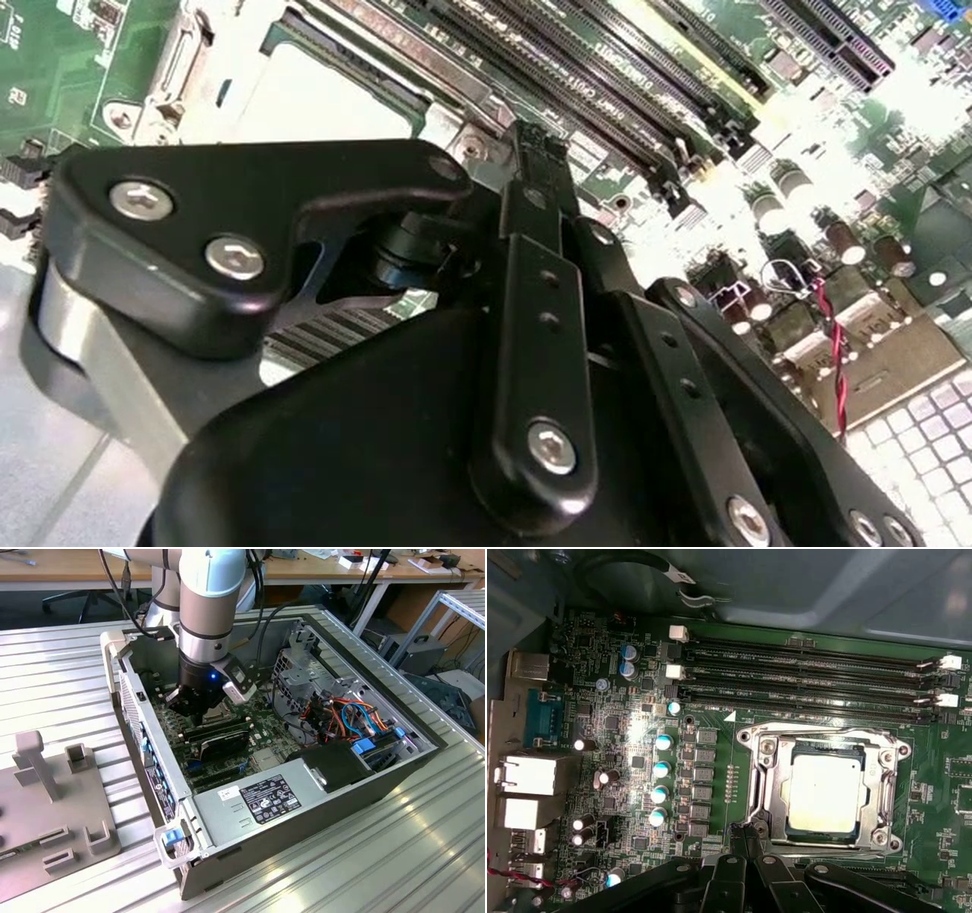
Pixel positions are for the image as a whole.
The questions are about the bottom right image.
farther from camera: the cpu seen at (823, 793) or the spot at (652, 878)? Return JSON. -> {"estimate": "cpu seen at (823, 793)"}
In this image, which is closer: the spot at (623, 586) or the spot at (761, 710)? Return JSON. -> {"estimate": "spot at (623, 586)"}
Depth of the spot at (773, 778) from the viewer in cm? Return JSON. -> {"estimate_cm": 17.0}
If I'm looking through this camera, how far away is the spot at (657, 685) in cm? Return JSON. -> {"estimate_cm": 17.2}
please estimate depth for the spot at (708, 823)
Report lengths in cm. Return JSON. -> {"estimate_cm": 17.4}
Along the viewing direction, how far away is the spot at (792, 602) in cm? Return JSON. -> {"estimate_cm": 15.3}
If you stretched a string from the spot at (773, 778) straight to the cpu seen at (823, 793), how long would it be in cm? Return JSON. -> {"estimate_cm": 3.0}
